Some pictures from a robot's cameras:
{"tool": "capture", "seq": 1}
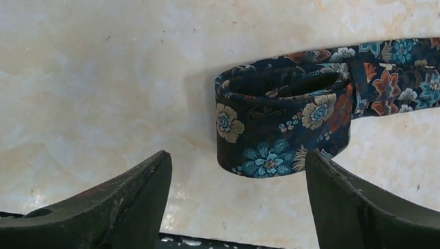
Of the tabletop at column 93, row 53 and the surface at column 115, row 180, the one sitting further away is the tabletop at column 93, row 53.
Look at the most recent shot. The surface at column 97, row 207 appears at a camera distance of 8.1 cm.
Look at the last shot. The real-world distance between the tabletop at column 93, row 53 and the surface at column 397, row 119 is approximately 26.9 cm.
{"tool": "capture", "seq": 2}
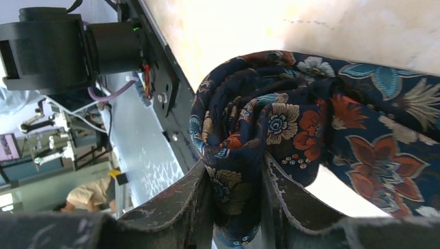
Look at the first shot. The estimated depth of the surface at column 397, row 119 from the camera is 27.5 cm.
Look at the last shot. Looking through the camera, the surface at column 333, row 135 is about 14.7 cm away.
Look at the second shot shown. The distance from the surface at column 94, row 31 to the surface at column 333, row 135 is 30.4 cm.
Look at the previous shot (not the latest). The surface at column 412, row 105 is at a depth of 27.1 cm.
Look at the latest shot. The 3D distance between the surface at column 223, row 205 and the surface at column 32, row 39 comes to 28.4 cm.
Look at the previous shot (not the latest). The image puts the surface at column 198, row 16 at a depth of 19.0 cm.
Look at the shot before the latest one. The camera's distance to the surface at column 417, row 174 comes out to 30.0 cm.
